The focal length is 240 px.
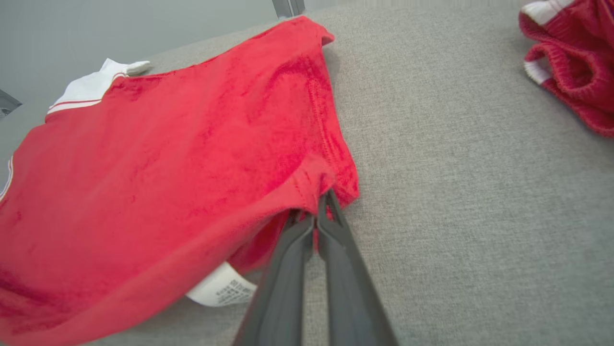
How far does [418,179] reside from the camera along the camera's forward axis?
0.535ft

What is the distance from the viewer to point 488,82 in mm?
190

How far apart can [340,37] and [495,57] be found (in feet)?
0.50

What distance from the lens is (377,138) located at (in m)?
0.18

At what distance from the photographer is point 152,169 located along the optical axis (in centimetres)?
21.4

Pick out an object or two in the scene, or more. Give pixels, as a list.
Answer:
- white label (220, 290)

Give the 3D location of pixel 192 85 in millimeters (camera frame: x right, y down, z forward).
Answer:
(-129, -98, 264)

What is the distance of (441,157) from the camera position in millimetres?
167

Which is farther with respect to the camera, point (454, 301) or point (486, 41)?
point (486, 41)

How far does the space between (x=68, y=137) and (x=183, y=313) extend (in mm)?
273

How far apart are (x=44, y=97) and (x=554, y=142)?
1.21 metres

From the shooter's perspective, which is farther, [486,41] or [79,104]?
[79,104]

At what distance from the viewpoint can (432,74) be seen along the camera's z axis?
0.677 ft

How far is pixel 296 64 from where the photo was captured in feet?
0.67

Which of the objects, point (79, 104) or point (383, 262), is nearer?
point (383, 262)

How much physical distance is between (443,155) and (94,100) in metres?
0.41

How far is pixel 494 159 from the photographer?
0.16 m

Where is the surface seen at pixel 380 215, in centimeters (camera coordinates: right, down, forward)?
(4.9, 2.9, 15.7)
